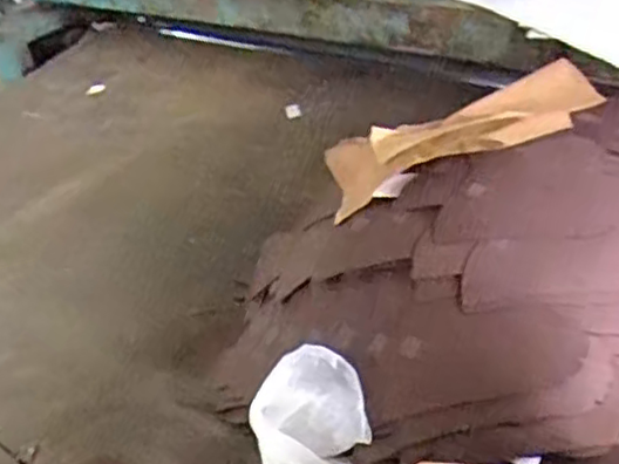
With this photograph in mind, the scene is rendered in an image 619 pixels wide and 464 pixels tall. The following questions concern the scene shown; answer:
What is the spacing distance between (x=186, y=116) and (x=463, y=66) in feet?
1.72

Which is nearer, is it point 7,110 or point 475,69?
point 475,69

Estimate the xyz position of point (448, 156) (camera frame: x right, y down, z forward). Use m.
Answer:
(0.176, -0.096, 1.014)

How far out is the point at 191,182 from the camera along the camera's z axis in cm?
150.1

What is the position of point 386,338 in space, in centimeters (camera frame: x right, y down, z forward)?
(8.2, 11.4, 85.5)

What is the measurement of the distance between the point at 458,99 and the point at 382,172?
2.165 feet

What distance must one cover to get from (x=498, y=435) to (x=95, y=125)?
108.7cm

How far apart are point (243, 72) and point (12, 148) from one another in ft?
1.91

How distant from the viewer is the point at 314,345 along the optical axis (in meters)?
0.84

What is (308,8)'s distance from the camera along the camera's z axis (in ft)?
4.79

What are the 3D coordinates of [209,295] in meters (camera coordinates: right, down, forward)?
(-0.146, 0.093, 1.163)

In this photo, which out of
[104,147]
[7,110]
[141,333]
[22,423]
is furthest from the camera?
[7,110]

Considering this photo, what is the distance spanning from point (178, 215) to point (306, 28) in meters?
0.43

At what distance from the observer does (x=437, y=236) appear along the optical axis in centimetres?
93.0

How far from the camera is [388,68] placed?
5.072 feet

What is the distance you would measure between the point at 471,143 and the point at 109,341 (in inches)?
22.43

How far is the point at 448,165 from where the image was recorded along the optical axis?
0.98 m

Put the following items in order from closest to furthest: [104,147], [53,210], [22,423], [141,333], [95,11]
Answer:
[22,423], [141,333], [53,210], [104,147], [95,11]

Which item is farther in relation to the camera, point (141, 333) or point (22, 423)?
point (141, 333)

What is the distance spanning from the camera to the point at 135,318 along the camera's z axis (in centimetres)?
113.1

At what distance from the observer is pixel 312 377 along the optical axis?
0.83 meters

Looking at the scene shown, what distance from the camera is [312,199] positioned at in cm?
139.4

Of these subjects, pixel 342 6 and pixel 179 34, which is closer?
pixel 342 6
